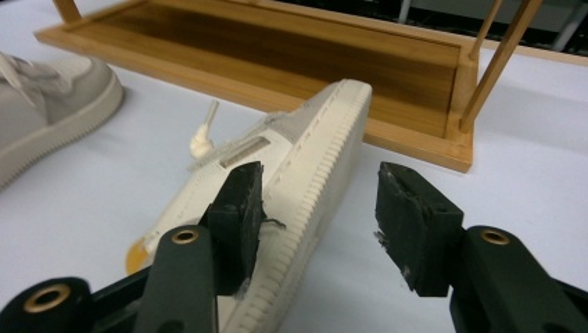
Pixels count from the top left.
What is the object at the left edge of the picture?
A light-coloured shoe.
Which lies at a shorter distance from the camera: the surface at (549,88) or the surface at (554,225)?
the surface at (554,225)
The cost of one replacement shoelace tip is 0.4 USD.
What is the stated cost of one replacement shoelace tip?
The stated cost of one replacement shoelace tip is 0.4 USD.
The surface at (408,100) is how far from the ribbed sole near (312,181)? Roughly is fine.
18 cm
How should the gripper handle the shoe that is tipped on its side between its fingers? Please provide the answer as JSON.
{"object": "shoe", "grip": "close the fingers gently around the shoe", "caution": "avoid crushing the upper or snagging the laces"}
Compare the depth of the surface at (558,189) and the ribbed sole near (312,181); which is closer to the camera?
the ribbed sole near (312,181)
What distance separates the surface at (289,70) from the camera? Roughly is fine.
30 cm
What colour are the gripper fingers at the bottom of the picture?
The gripper fingers are black.
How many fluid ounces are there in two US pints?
There are 32 US fluid ounces in two US pints.
